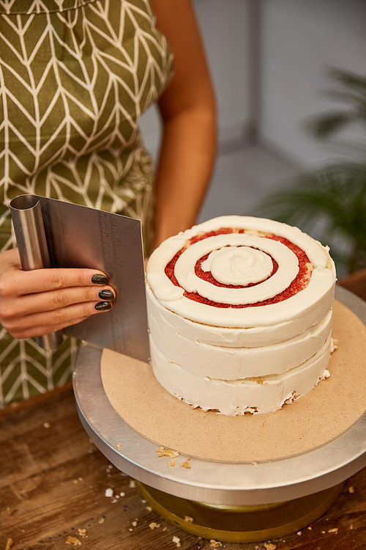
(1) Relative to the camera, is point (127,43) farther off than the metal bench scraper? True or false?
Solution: true
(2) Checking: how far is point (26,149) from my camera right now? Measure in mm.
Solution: The camera is 891 mm from point (26,149).
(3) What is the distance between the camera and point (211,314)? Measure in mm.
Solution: The camera is 724 mm from point (211,314).
